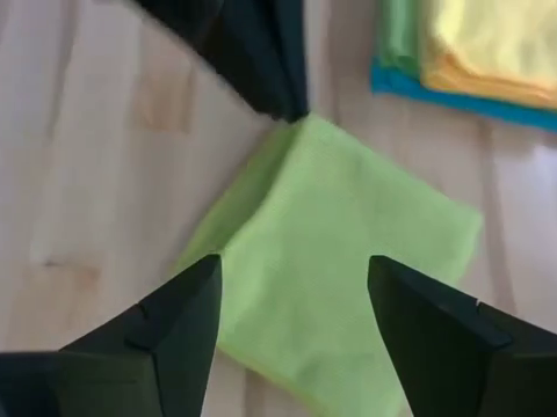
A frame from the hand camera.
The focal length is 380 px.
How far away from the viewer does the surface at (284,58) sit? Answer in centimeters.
11.0

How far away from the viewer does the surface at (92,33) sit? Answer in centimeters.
26.3

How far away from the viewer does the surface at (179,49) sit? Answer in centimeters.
26.9

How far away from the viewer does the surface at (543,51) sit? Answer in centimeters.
25.7

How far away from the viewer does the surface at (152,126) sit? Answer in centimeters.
25.0

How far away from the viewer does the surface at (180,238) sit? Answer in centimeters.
23.4

